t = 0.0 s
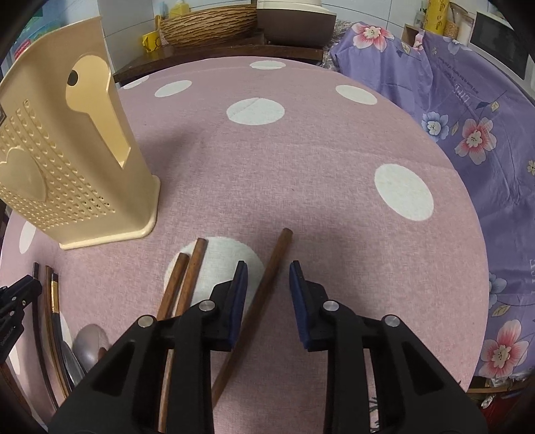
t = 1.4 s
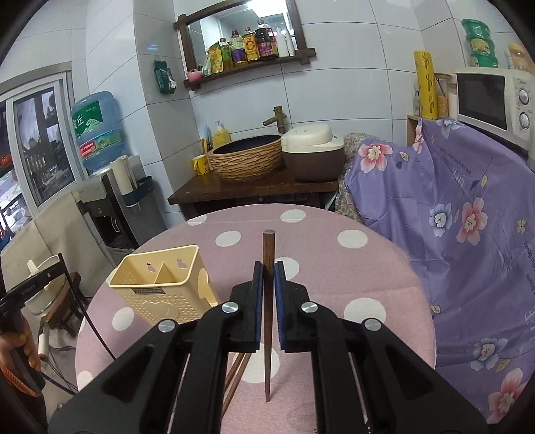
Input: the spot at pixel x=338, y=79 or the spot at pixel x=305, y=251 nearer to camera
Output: the spot at pixel x=305, y=251
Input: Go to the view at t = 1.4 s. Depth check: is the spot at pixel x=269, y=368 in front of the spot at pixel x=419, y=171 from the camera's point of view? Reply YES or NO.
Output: YES
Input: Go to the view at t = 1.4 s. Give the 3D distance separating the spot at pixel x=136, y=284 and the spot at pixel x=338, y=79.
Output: 1202 mm
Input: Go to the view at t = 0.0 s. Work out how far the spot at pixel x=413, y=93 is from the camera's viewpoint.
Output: 447 mm
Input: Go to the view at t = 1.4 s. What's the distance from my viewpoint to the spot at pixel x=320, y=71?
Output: 882 mm
